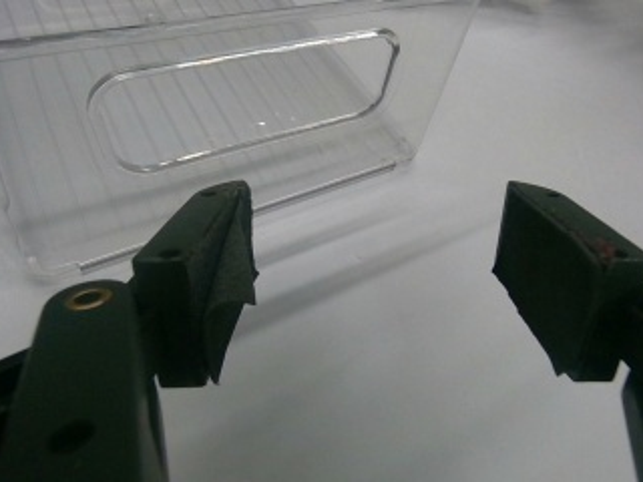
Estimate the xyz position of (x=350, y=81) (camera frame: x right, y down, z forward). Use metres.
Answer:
(0.015, -0.081, 0.222)

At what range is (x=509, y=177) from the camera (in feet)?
0.65

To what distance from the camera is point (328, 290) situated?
155mm

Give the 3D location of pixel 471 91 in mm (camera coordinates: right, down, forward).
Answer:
(82, -82, 232)

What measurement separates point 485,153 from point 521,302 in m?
0.13

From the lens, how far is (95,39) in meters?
0.09

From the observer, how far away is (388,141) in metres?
0.19

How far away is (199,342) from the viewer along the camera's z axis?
0.262 ft

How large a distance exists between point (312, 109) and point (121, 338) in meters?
0.16

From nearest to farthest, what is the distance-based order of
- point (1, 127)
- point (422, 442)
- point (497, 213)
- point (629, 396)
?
point (629, 396) < point (1, 127) < point (422, 442) < point (497, 213)

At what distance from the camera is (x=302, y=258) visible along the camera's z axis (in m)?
0.16

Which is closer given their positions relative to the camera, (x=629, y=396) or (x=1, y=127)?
(x=629, y=396)

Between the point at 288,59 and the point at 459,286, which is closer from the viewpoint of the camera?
the point at 459,286

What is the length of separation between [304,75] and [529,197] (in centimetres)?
15.4

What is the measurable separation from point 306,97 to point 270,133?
3.1 cm

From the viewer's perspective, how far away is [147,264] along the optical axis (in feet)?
0.24

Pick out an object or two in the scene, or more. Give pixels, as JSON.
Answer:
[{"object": "ribbed clear plastic tray", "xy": [234, 111]}]

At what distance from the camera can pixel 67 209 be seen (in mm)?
134
